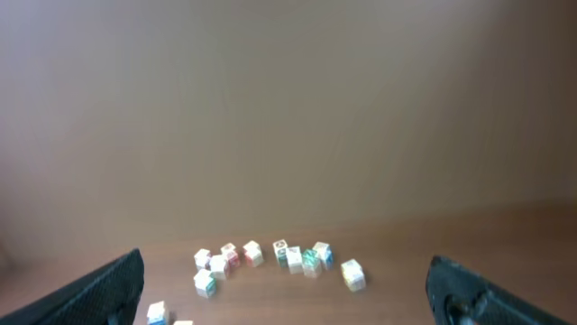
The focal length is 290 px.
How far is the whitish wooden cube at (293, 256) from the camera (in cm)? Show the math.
True size: about 5.5 cm
Edge pixels: (293, 246), (295, 272)
Size in the image = sqrt((295 - 293)^2 + (272 - 246)^2) = 26 px
Depth = focal length * true size / size in the image = 290 * 5.5 / 26 = 61.3 cm
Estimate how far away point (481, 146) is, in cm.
65.2
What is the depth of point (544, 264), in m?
0.521
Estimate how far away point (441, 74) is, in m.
0.602
